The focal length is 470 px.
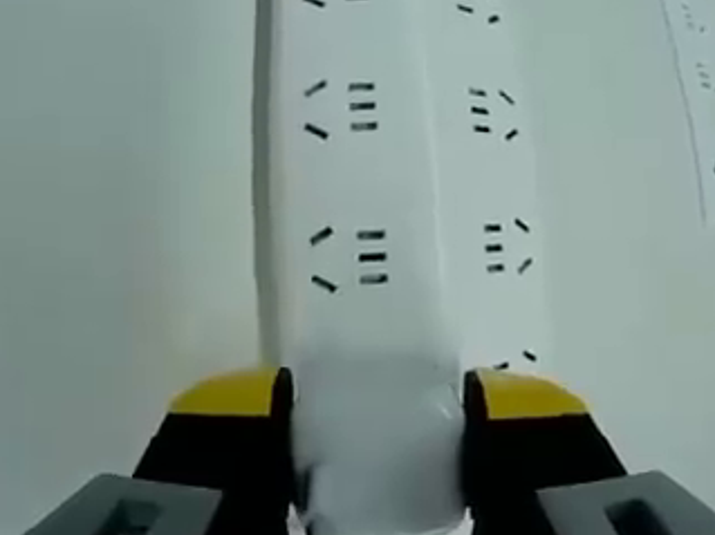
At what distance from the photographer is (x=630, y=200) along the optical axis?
19.3 cm

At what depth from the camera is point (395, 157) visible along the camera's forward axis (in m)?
0.136

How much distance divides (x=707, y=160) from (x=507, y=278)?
0.169m

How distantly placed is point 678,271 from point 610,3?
5.75 inches

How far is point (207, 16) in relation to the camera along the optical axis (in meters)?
0.161

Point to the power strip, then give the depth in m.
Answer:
[395,137], 0.136 m

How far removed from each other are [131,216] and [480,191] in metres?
0.121

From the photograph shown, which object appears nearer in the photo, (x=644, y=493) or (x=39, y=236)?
(x=644, y=493)

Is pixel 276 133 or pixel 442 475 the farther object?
pixel 276 133

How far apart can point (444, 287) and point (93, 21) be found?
0.541 feet

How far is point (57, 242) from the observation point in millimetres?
148

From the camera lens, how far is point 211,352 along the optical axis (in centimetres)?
16.6

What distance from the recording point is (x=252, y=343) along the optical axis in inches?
6.68

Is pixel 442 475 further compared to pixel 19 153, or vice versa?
pixel 19 153

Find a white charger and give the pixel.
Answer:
[377,444]

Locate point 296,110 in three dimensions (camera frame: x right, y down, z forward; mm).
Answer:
(-19, -47, 137)

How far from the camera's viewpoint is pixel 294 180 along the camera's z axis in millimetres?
138

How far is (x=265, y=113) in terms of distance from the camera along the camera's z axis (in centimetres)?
16.1

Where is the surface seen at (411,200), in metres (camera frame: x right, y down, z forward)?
(0.016, -0.020, 0.137)
